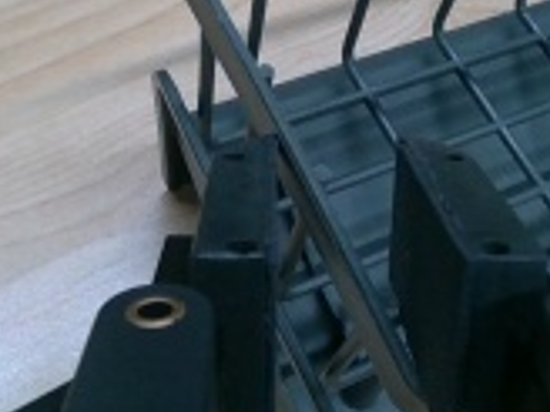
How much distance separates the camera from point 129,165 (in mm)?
214

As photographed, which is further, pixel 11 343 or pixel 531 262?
pixel 11 343

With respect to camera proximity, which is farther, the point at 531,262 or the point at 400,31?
the point at 400,31

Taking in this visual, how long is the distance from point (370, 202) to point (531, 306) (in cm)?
12.7

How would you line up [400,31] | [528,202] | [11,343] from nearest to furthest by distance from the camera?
1. [11,343]
2. [528,202]
3. [400,31]

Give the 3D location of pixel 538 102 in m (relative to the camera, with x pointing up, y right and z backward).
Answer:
(0.032, 0.081, -0.225)

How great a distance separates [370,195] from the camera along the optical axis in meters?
0.203

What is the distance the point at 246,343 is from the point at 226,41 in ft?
0.231

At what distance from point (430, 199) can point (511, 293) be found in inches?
0.64

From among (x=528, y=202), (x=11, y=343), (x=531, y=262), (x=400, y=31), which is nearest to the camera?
(x=531, y=262)

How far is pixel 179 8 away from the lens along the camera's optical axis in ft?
0.794

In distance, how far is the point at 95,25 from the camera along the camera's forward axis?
0.235 metres

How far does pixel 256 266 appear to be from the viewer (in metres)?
0.077

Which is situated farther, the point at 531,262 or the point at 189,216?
the point at 189,216

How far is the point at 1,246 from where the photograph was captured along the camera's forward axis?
199 millimetres

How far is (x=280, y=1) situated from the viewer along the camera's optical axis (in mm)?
249

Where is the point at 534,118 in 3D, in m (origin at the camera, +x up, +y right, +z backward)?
(0.027, 0.079, -0.221)

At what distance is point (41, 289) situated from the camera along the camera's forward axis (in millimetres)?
195

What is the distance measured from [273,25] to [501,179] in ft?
0.299

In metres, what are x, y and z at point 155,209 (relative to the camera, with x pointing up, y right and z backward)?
(-0.001, -0.034, -0.209)

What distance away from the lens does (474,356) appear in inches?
3.11

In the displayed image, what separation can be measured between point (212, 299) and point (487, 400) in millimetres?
32
